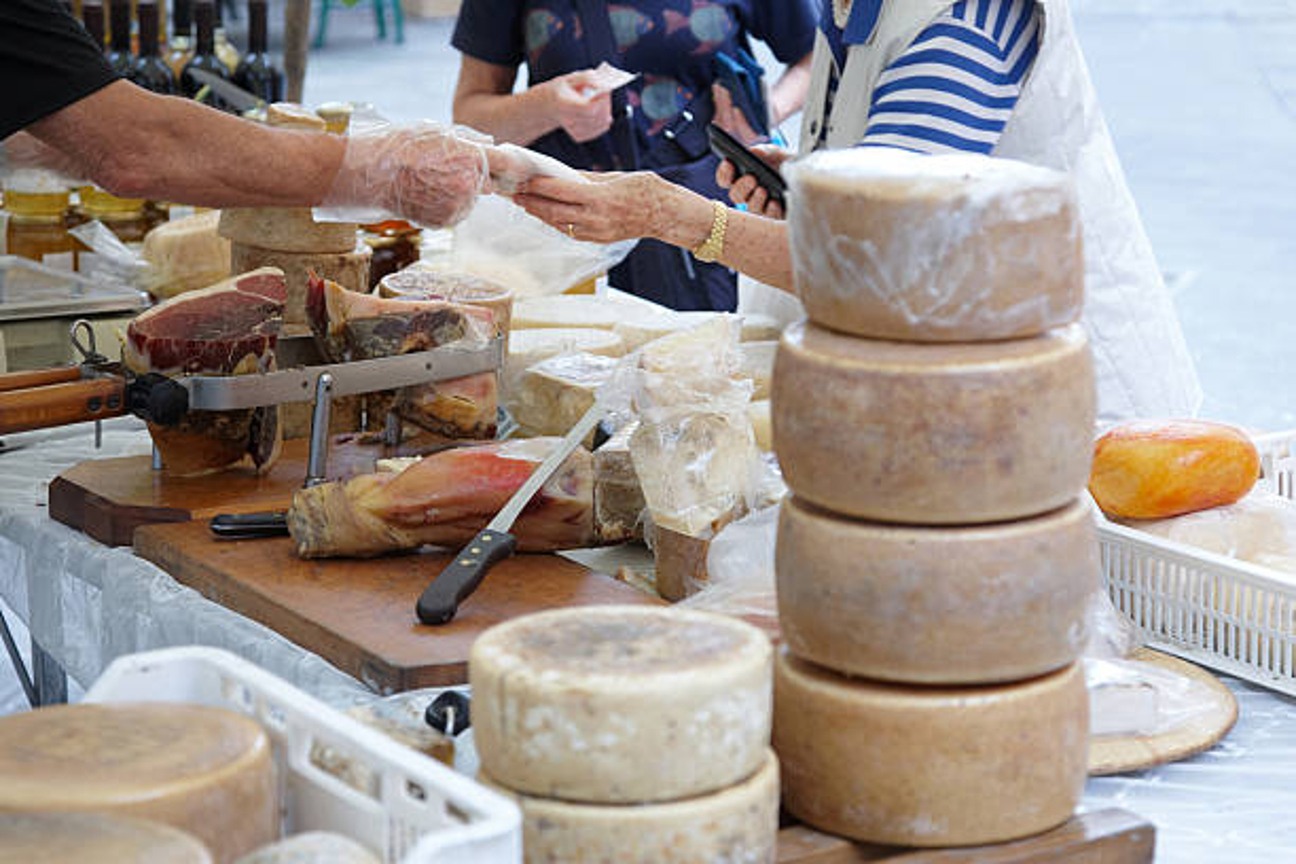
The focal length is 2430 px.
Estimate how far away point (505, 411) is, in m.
2.60
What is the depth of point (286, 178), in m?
2.50
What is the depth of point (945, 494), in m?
1.58
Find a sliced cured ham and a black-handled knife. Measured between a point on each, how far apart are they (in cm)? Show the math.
Sliced cured ham: at (447, 502), depth: about 217.0 cm
Black-handled knife: at (496, 534), depth: about 209.7 cm
Gap across the image: about 5.4 cm
Depth gap = 217.0 - 209.7 = 7.3 cm
Straight-line distance = sqrt(gap across the image^2 + depth gap^2) = sqrt(5.4^2 + 7.3^2) = 9.1 cm
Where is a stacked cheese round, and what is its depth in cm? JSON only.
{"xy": [930, 498], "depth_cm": 158.6}
